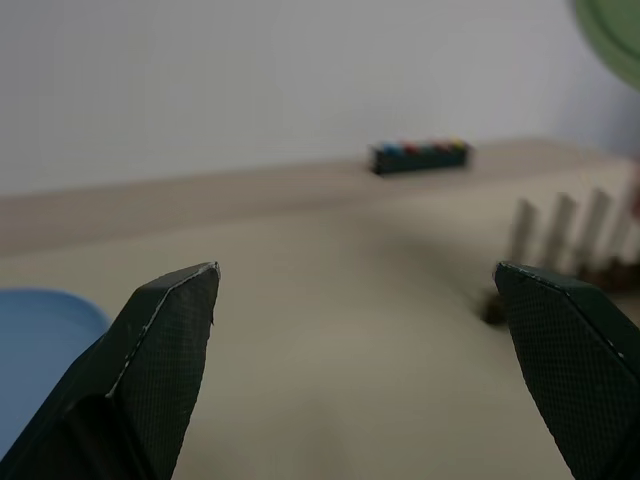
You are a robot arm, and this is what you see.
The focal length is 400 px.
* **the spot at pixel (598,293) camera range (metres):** 0.073
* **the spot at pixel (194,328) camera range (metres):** 0.083
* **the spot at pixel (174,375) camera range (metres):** 0.072
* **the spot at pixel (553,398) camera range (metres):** 0.077
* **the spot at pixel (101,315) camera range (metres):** 0.273
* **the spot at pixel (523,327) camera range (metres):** 0.089
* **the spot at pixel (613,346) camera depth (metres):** 0.062
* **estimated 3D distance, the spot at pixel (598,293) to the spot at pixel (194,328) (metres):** 0.080
